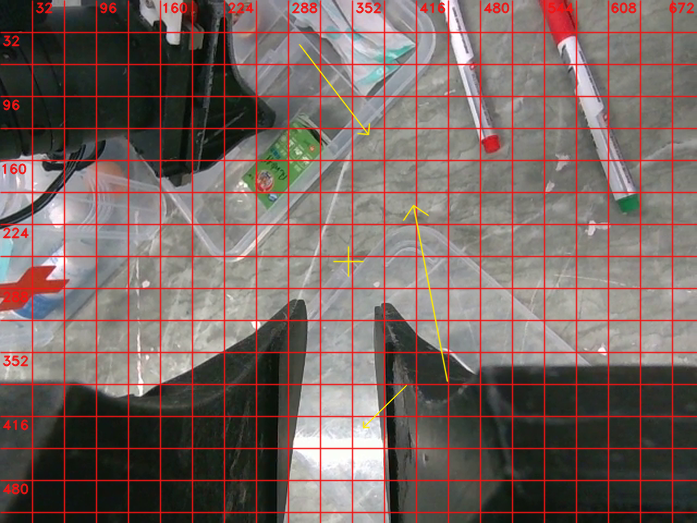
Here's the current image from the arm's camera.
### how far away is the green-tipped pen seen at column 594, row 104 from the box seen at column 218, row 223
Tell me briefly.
Somewhere around 10.2 in.

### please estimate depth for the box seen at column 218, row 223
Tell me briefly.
Roughly 12.9 in from the viewpoint.

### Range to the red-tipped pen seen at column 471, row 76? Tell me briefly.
Close to 9.9 in.

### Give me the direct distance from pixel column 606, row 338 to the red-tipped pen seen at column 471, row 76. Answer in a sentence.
I get 6.5 in.

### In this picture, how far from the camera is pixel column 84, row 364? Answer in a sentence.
I'd say 14.9 in.

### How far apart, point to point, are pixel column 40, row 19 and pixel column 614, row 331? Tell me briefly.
Somewhere around 11.9 in.

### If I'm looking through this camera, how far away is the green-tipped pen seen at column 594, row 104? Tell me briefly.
About 8.9 in.

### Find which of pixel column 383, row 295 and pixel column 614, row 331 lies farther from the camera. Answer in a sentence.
I think pixel column 383, row 295.

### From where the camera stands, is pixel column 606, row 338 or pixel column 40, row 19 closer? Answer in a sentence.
Pixel column 40, row 19 is closer.

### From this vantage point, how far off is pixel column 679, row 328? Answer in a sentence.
It's about 8.6 in away.

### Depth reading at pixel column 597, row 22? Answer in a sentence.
I'd say 9.2 in.

